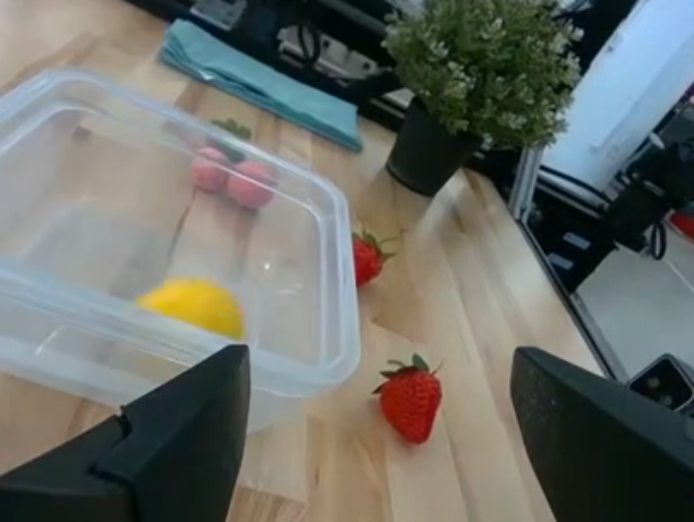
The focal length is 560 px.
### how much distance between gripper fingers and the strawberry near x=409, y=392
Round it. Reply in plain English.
It's 8 in.

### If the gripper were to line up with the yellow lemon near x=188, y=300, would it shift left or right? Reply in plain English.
Left, as far as I can tell.

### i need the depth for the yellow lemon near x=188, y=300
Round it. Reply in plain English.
Roughly 10 in.

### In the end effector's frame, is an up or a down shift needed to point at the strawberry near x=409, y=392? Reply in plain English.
Move the gripper down.

